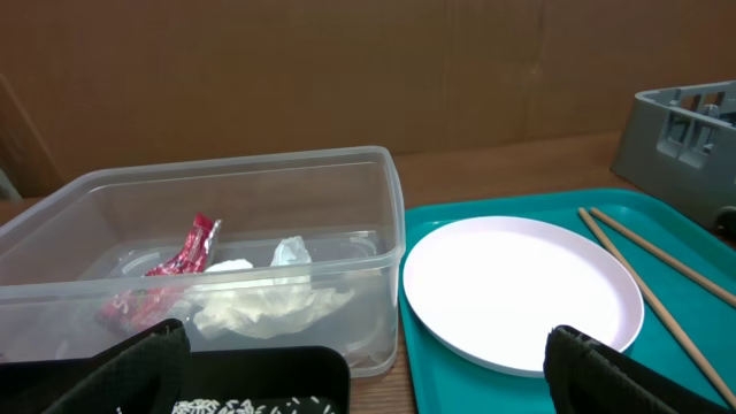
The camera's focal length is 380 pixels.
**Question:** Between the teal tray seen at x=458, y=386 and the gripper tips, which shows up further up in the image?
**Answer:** the gripper tips

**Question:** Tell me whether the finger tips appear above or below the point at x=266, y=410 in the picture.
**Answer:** above

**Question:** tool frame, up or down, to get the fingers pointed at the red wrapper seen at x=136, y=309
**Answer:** down

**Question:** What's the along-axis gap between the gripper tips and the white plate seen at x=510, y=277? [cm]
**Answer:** 20.7 cm

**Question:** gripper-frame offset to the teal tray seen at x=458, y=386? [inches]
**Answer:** right by 2.5 in; down by 6.1 in; forward by 4.2 in

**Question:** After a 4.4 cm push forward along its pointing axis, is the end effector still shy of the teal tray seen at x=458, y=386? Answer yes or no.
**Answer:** yes

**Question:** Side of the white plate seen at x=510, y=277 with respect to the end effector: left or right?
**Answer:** right

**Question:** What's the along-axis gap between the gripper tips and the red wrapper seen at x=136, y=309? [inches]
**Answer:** 4.4 in

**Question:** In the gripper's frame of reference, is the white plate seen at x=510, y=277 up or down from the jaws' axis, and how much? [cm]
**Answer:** down by 13.5 cm

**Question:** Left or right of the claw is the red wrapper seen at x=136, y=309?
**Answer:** left

